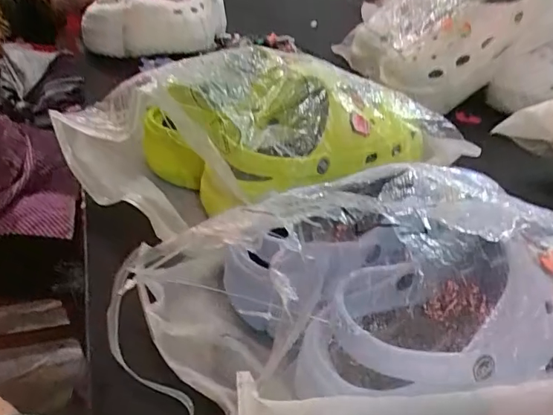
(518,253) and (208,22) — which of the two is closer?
(518,253)

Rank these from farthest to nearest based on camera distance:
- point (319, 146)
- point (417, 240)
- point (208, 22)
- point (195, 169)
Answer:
point (208, 22) → point (195, 169) → point (319, 146) → point (417, 240)

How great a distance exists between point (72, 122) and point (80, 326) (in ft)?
1.660

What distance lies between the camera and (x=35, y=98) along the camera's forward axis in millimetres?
1396

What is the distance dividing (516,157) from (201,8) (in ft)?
1.703

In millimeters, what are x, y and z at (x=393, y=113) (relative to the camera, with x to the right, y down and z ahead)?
(117, -94, 503)

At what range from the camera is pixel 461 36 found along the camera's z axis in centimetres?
64.5

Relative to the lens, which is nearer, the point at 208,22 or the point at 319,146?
the point at 319,146

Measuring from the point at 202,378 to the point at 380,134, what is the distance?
11.20 inches

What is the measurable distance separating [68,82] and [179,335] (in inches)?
45.12

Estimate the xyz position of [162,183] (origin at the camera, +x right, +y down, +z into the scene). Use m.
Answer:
(-0.123, -0.026, 0.544)

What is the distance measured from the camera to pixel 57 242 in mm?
844

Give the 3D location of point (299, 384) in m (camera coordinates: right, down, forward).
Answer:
(0.014, 0.103, 0.292)

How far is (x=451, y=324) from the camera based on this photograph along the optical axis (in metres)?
0.258

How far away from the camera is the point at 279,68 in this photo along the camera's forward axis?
0.484m

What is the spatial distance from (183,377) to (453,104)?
0.546m

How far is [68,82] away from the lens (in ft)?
4.326

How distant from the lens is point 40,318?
871 mm

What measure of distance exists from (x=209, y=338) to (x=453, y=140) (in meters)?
0.339

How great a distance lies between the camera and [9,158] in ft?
3.015

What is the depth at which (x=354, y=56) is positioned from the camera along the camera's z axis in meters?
0.810

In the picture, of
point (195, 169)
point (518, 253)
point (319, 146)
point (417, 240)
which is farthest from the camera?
point (195, 169)

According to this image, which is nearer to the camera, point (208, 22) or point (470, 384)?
point (470, 384)
